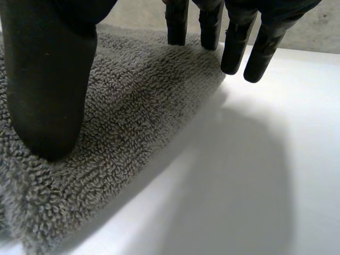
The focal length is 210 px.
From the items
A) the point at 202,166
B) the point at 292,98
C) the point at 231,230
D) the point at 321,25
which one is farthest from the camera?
the point at 321,25

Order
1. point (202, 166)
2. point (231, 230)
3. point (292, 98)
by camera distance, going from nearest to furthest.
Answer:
1. point (231, 230)
2. point (202, 166)
3. point (292, 98)

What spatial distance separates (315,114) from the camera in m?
0.271

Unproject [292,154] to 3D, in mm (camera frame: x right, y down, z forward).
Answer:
(132, 30, 220)

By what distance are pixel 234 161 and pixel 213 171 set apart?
2.7 centimetres

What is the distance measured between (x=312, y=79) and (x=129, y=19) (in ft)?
2.071

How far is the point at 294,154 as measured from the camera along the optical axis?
221 millimetres

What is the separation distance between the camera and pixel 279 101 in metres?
0.299

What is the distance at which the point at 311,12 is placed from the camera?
0.482m

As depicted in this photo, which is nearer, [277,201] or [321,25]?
[277,201]

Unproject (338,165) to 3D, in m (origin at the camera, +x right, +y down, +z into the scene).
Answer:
(0.170, 0.040, 0.207)

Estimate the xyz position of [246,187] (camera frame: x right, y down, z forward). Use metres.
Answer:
(0.071, 0.056, 0.190)

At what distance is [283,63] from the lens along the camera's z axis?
42.3 cm

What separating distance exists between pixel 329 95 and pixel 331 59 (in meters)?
0.193

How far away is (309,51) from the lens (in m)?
0.497

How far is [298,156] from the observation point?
0.713 feet

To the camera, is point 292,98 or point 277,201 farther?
point 292,98

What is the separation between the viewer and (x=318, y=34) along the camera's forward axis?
1.613 feet

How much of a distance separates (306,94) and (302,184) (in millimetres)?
179

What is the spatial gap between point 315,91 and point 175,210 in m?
0.290

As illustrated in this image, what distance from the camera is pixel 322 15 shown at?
1.556 ft

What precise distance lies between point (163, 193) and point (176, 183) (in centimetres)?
1.7

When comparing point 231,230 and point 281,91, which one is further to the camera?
point 281,91
